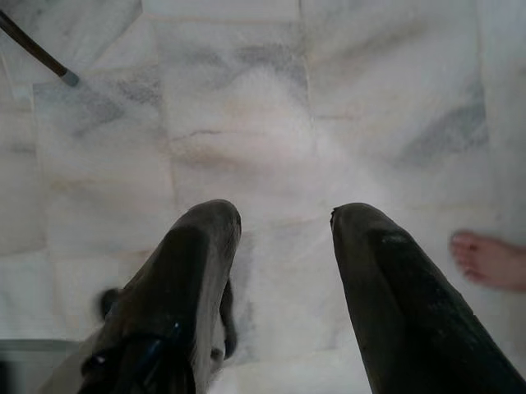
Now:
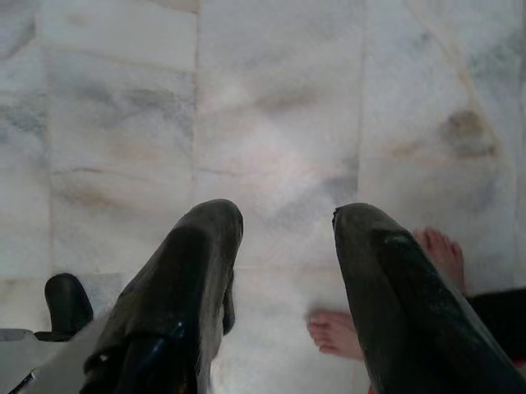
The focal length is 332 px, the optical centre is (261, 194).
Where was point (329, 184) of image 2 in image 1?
[454, 115]
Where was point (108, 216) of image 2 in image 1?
[230, 175]
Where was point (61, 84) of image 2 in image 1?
[170, 53]
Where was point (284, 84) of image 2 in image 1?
[393, 20]
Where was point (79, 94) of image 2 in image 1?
[189, 60]
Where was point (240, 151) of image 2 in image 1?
[357, 93]
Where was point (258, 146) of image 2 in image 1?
[375, 86]
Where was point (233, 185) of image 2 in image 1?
[353, 129]
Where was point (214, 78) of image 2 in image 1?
[321, 24]
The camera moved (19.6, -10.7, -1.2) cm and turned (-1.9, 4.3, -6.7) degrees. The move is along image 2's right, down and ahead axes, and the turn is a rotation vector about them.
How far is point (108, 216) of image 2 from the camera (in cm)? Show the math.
Same point in image 1: (230, 175)
Lens distortion: small
Without the rotation = (230, 175) rotated by (1.9, -4.3, 6.7) degrees = (208, 159)
Parallax in x = 208 - 108 = 100 px
Pixels from centre = 208 - 261 = -53 px
Depth = (focal length * move right - pixels from centre * move ahead) / parallax = (332 * 19.6 - (-53) * (-1.2)) / 100 = (6507.2 - 63.6) / 100 = 6443.6 / 100 = 64.4 cm
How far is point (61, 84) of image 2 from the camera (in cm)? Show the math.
Same point in image 1: (170, 53)
Lens distortion: small
Without the rotation = (170, 53) rotated by (1.9, -4.3, 6.7) degrees = (160, 25)
Parallax in x = 160 - 61 = 99 px
Pixels from centre = 160 - 261 = -101 px
Depth = (focal length * move right - pixels from centre * move ahead) / parallax = (332 * 19.6 - (-101) * (-1.2)) / 99 = (6507.2 - 121.2) / 99 = 6386 / 99 = 64.5 cm
